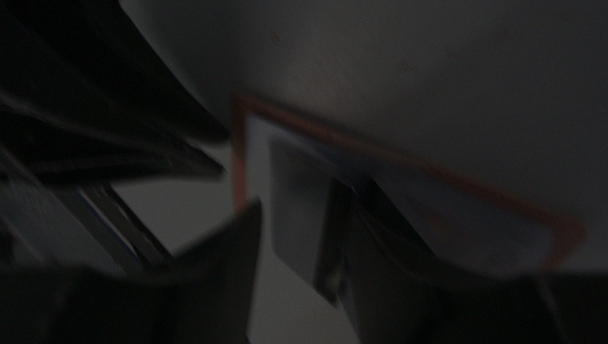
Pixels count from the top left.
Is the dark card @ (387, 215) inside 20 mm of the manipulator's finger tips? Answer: no
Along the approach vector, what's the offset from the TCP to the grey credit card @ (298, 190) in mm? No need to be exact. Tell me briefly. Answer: Something like 13 mm.
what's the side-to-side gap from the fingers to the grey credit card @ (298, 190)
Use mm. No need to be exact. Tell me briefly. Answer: 3 mm to the left, more or less.
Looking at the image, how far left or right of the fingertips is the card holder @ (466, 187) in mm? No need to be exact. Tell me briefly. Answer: About 66 mm to the right, I think.
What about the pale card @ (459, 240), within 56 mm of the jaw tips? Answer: no
